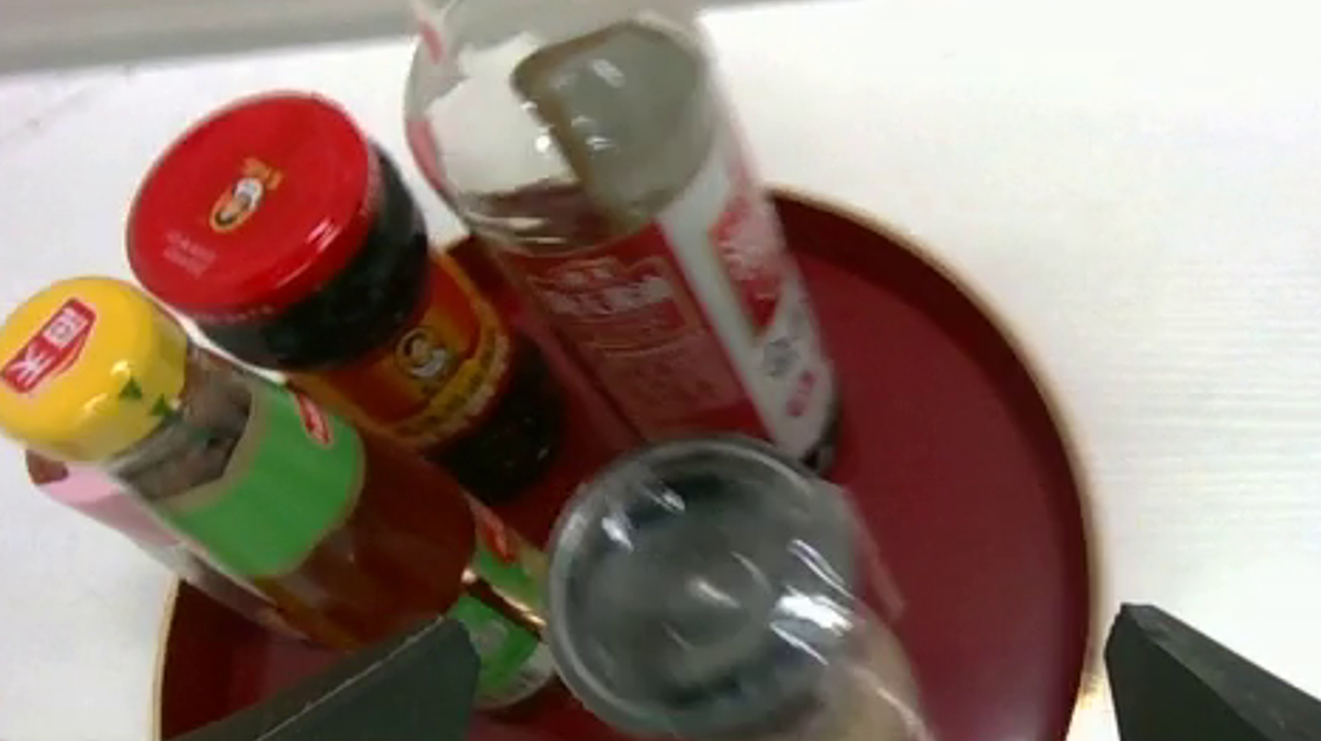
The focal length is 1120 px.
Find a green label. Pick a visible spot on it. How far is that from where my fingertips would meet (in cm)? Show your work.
Where the fingertips would meet: at (788, 638), depth ~ 14.9 cm
Green label: at (289, 485), depth ~ 22.5 cm
Forward = object depth - fingertip depth = 22.5 - 14.9 = 7.6 cm
Right of the fingertips ~ -10.4 cm
Down from the fingertips ~ -2.1 cm
Total distance = sqrt(forward**2 + right**2 + down**2) = sqrt(7.6**2 + (-10.4)**2 + (-2.1)**2) = 13.1 cm
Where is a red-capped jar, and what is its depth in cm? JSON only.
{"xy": [275, 227], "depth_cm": 26.7}
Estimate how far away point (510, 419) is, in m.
0.36
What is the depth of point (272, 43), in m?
0.51
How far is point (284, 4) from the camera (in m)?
0.52
